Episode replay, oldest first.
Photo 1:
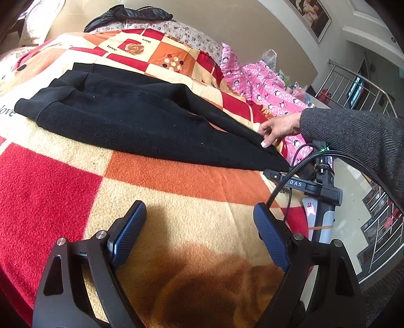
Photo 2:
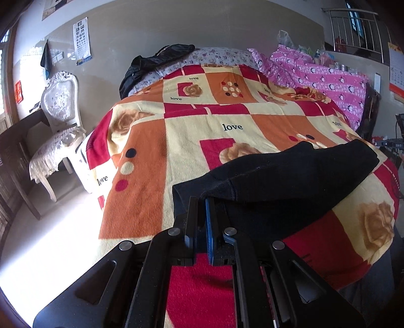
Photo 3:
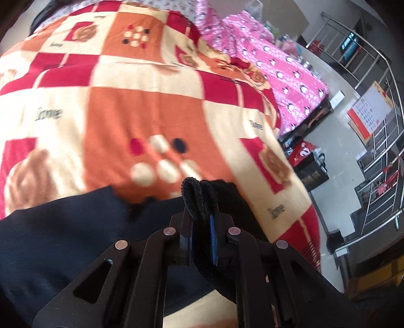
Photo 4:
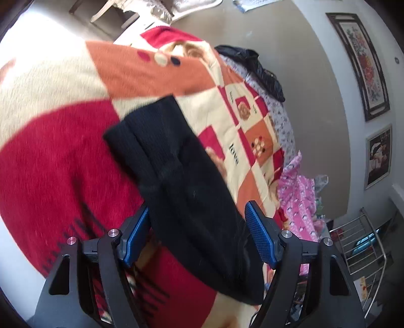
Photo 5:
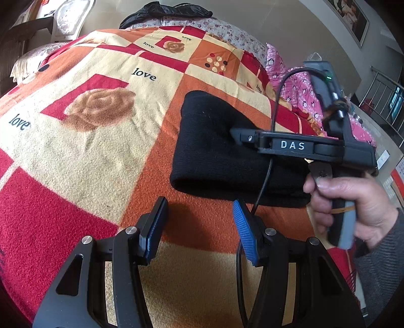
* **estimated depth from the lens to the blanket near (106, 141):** 14.2 centimetres
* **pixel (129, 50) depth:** 27.9 centimetres
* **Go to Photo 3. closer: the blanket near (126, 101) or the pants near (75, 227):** the pants
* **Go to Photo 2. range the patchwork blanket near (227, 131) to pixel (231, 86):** 58.5 centimetres
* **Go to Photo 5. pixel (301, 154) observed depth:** 11.2 centimetres
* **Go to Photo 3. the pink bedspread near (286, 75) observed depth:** 72.6 centimetres
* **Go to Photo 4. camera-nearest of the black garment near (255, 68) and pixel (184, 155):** pixel (184, 155)
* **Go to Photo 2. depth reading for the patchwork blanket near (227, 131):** 40.2 centimetres
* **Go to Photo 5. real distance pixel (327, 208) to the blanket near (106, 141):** 25.7 centimetres
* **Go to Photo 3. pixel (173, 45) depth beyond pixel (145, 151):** 35.7 centimetres
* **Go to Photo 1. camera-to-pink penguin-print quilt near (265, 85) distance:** 113.6 centimetres
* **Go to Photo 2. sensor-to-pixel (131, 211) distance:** 21.5 centimetres
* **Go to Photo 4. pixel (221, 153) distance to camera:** 35.4 centimetres
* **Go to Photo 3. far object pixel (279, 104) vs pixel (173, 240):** pixel (279, 104)
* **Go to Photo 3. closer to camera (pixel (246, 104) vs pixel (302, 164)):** pixel (246, 104)
